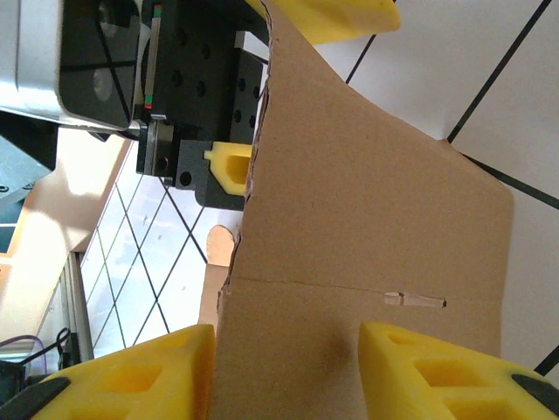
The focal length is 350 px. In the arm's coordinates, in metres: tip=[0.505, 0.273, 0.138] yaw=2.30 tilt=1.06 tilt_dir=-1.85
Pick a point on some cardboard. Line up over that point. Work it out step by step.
Cardboard: pixel (365, 209)
Going straight down, the gripper lands at: (452, 340)
Error right in the image ≈ 0.021 m (as if seen from straight overhead; perspective puts the point's pixel left of the landing spot)
Error up in the image ≈ 0.034 m
Image right, in the arm's axes = (cos(yaw), sin(yaw)) = (cos(2.30), sin(2.30)) = (-0.666, 0.746)
Image up, in the arm's axes = (-sin(yaw), cos(yaw)) = (-0.746, -0.666)
Move = error right · image right + error up · image up = 0.021 · (-0.666, 0.746) + 0.034 · (-0.746, -0.666) = (-0.039, -0.007) m
Target = tip + move = (0.505, 0.273) + (-0.039, -0.007) = (0.466, 0.266) m
Length of the move = √((-0.039)² + (-0.007)²) = 0.040 m
Lined up before moving (within 0.02 m)? 0.040 ≥ 0.02, so no
